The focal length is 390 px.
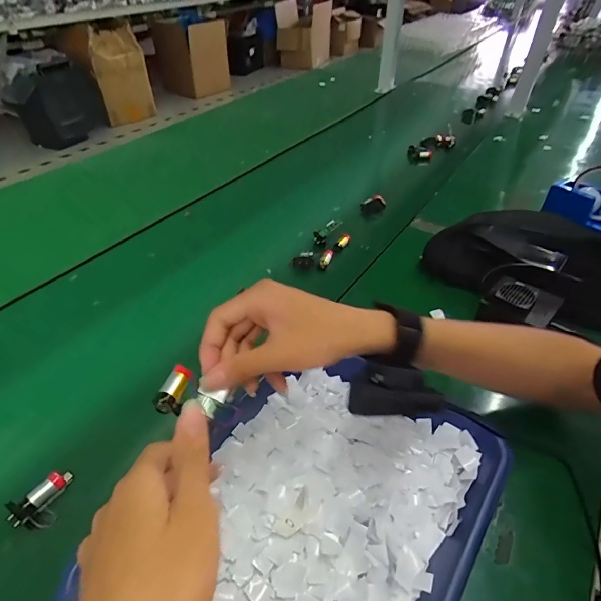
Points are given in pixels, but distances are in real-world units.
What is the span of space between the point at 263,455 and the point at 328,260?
34.1 cm

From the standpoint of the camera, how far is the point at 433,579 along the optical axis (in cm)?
29.7

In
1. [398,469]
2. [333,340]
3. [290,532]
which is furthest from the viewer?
[398,469]

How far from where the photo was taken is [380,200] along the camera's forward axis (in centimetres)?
76.7

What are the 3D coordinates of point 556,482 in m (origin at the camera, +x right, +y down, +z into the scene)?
(0.244, 0.174, 0.372)

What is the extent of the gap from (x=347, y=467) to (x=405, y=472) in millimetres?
53

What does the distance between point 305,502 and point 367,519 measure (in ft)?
0.180

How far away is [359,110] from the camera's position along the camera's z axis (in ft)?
4.548

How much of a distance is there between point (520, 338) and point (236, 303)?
0.251 metres

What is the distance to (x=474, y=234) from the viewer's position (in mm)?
555

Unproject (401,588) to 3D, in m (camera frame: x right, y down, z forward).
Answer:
(0.076, 0.216, 0.292)

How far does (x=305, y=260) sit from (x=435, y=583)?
440 millimetres

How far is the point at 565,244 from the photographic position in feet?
1.751

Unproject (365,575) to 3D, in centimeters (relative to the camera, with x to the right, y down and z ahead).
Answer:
(5.2, 21.8, 30.8)

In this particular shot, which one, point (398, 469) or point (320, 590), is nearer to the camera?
point (320, 590)

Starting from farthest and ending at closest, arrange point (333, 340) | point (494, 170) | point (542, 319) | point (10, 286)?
point (494, 170), point (10, 286), point (542, 319), point (333, 340)

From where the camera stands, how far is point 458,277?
23.97 inches

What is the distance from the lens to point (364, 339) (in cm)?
28.9

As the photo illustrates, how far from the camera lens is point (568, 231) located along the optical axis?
0.544 metres

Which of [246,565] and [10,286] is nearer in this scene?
[246,565]

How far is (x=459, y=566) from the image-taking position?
0.975ft

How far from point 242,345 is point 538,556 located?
1.108 feet
